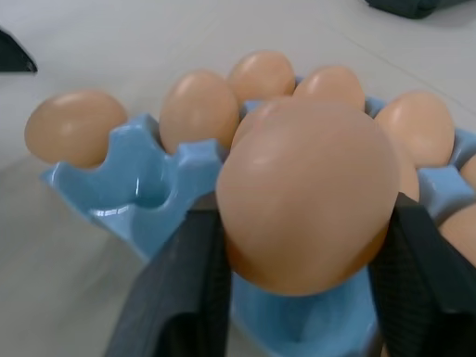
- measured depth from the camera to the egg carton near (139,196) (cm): 18
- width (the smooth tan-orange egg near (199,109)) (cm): 4
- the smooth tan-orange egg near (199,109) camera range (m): 0.18
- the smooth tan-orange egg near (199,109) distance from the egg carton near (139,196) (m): 0.05
